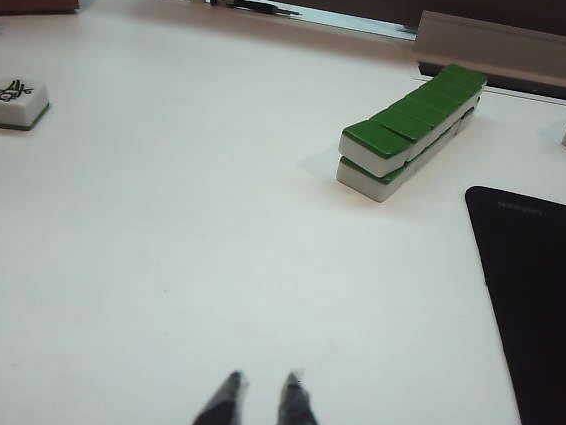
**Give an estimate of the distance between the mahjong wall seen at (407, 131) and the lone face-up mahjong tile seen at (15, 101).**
299 mm

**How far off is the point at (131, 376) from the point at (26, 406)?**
43 mm

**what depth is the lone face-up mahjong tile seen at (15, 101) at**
352 mm

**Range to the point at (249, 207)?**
326 mm

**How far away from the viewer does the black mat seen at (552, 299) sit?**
287 mm

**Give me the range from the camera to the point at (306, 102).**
471 mm

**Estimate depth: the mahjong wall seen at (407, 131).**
354 mm

